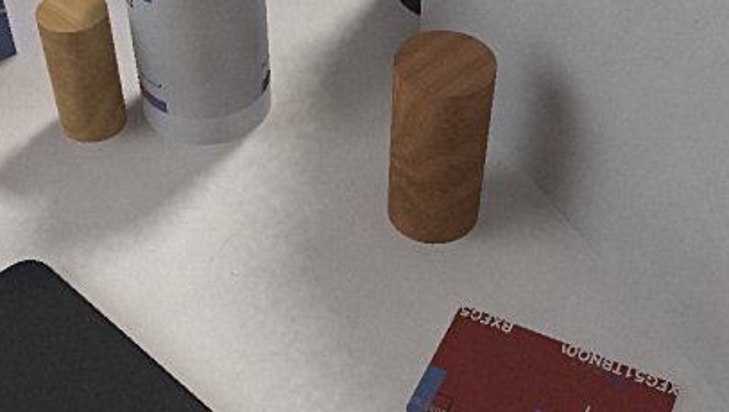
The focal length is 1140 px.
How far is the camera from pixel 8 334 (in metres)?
0.41

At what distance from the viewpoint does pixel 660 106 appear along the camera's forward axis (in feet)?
1.26

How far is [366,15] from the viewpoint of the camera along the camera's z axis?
0.56 metres

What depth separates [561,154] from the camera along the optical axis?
45.4cm

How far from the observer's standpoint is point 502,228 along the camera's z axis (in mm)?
464

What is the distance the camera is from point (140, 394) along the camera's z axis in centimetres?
39.7

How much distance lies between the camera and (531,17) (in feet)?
1.44

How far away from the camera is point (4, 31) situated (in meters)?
0.52
